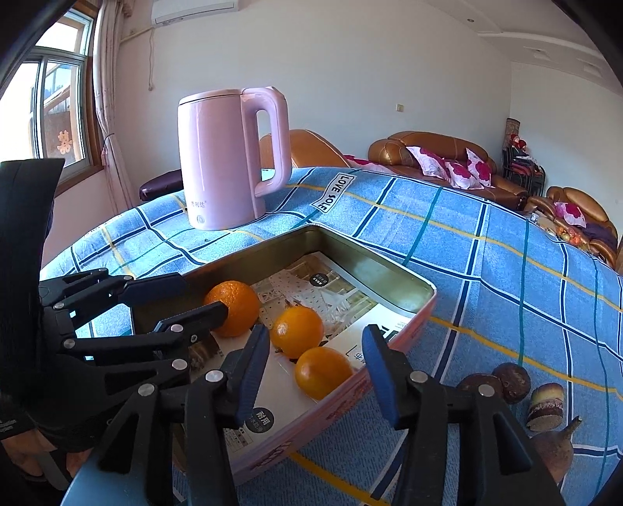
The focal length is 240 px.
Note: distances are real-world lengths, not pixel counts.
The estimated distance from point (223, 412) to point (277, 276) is 0.189m.
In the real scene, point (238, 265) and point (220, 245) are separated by 0.101m, point to point.
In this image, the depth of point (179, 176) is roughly 1.519m.
